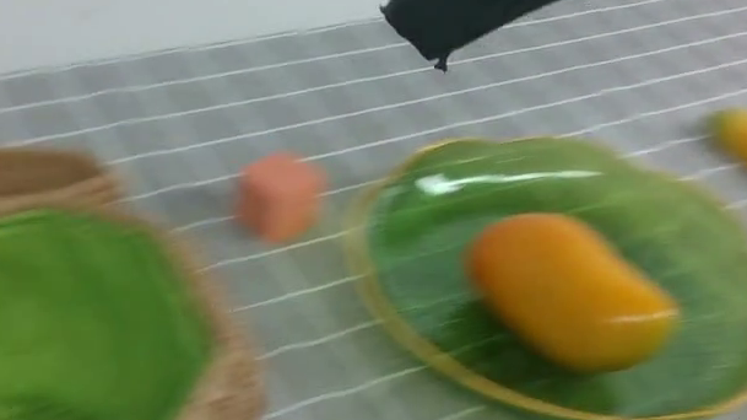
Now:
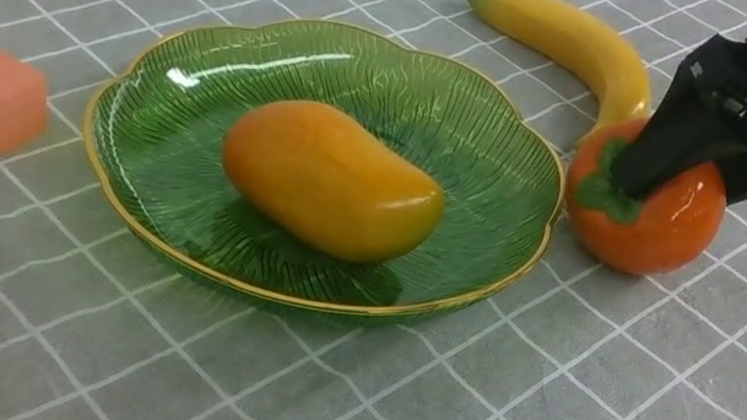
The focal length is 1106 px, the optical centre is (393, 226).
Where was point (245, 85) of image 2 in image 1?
[491, 195]
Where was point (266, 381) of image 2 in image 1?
out of view
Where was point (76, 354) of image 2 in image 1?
out of view
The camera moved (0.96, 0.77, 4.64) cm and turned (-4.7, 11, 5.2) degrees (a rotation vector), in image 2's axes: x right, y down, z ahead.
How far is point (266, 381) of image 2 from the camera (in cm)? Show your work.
Same point in image 1: out of view, so can't triangulate
Depth by eye ≈ 52.1 cm
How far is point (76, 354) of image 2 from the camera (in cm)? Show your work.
Same point in image 1: out of view, so can't triangulate
Depth by eye ≈ 51.0 cm
